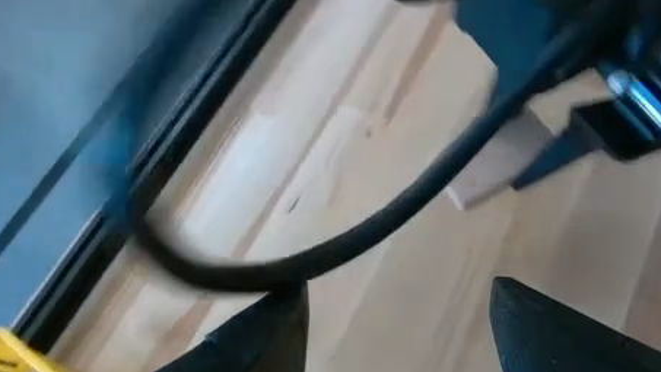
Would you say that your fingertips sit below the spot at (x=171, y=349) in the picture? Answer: No.
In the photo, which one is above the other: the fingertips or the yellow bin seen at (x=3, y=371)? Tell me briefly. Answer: The fingertips appear above the yellow bin seen at (x=3, y=371) in the photo.
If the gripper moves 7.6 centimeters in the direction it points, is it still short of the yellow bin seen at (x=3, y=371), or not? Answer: Yes
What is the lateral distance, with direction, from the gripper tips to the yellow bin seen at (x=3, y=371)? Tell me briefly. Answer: Something like 21.9 centimeters to the left.
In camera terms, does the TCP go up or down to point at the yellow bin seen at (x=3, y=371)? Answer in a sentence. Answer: Move the hand down.
